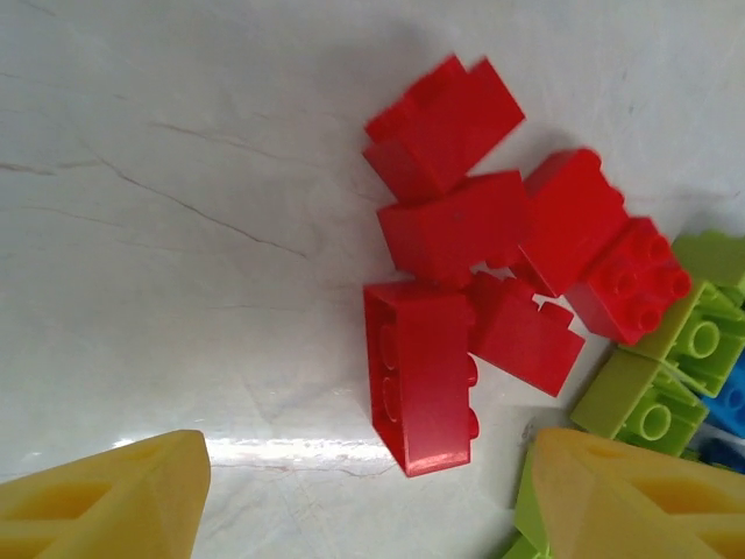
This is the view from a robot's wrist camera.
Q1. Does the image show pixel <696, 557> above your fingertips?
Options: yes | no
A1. no

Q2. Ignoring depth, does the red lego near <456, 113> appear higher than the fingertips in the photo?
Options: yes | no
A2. yes

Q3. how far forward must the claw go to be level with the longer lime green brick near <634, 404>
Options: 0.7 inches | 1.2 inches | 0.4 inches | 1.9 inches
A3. 1.9 inches

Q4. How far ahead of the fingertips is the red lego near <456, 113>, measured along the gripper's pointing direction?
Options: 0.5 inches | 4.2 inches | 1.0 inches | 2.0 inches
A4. 2.0 inches

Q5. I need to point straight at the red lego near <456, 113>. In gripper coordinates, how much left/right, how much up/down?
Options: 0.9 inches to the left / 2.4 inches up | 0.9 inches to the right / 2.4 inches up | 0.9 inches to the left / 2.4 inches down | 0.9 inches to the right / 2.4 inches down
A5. 0.9 inches to the right / 2.4 inches up

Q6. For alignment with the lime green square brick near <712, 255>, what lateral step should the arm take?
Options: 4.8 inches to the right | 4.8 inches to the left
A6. 4.8 inches to the right

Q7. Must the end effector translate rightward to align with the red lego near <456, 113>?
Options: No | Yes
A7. Yes

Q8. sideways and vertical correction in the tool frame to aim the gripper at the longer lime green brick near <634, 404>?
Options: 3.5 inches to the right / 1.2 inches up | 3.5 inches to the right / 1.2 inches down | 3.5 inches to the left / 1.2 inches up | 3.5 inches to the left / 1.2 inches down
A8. 3.5 inches to the right / 1.2 inches down

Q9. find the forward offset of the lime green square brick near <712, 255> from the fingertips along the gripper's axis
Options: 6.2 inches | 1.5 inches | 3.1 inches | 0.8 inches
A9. 3.1 inches

